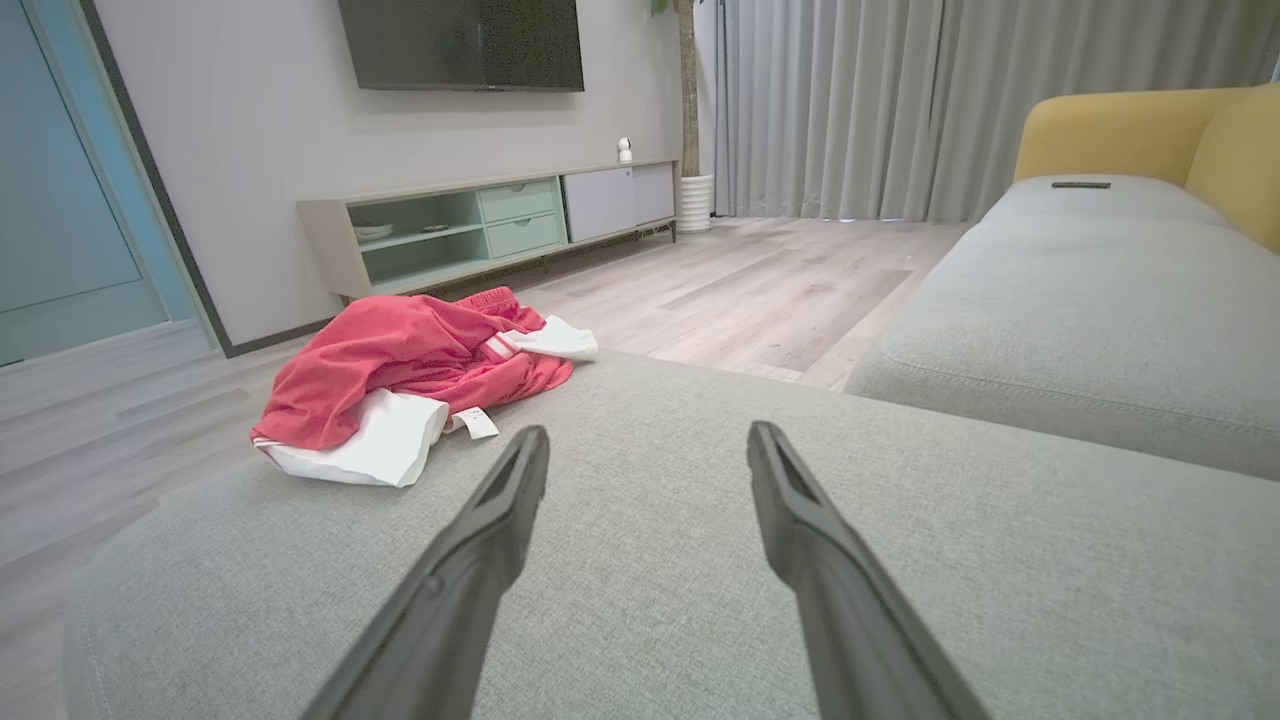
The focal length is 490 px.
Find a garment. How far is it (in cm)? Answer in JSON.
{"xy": [399, 364], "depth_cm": 39.9}
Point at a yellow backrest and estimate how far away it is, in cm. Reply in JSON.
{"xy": [1139, 130], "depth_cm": 187.3}
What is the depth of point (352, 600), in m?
0.26
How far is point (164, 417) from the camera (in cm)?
141.0
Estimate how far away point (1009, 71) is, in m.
2.72
